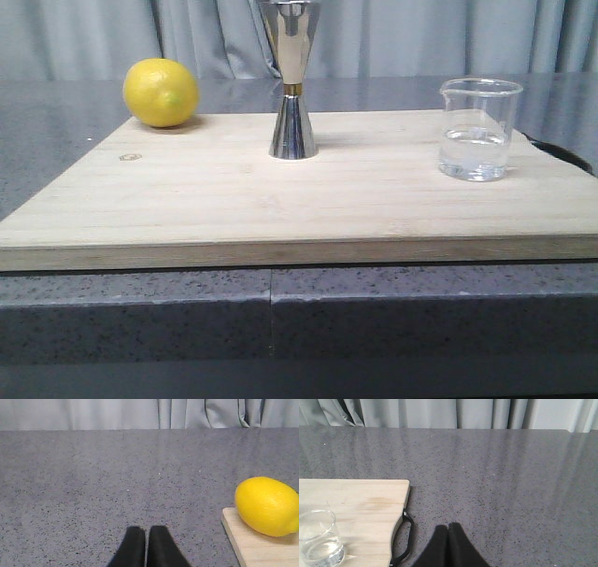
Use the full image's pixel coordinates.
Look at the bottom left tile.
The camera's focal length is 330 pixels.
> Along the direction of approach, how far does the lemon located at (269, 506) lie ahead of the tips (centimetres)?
24.5 centimetres forward.
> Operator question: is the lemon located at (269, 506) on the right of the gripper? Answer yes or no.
Yes
